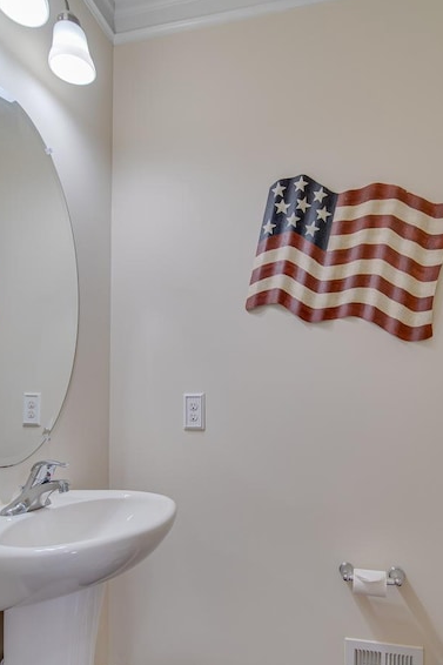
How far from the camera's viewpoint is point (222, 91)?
1.67 metres

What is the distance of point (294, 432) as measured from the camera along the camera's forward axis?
1.38 m

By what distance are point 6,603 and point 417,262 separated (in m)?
1.38

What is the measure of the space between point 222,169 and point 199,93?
0.29 m

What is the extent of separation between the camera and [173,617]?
55.1 inches

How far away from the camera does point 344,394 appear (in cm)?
135

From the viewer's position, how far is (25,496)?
3.57 feet

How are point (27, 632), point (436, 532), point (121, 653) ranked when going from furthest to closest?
1. point (121, 653)
2. point (436, 532)
3. point (27, 632)

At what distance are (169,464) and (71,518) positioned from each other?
42cm

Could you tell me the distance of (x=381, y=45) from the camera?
150cm

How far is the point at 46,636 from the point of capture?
93cm

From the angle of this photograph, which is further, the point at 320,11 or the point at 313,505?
the point at 320,11

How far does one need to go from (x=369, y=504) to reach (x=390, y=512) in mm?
69

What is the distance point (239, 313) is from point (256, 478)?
1.88 ft

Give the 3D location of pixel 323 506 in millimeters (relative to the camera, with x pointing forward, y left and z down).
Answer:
(1298, -336, 578)

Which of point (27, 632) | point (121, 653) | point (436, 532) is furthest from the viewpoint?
point (121, 653)

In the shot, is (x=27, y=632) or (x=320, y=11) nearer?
(x=27, y=632)

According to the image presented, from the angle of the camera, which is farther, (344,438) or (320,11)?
(320,11)

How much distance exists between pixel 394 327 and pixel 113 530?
1.00 m

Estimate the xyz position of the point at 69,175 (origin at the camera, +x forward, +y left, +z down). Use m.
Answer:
(1.56, 0.47, -0.48)

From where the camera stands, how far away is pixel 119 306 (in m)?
1.68

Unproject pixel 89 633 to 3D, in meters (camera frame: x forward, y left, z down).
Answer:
(0.99, 0.33, 0.75)

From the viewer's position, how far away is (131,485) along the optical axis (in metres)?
1.54
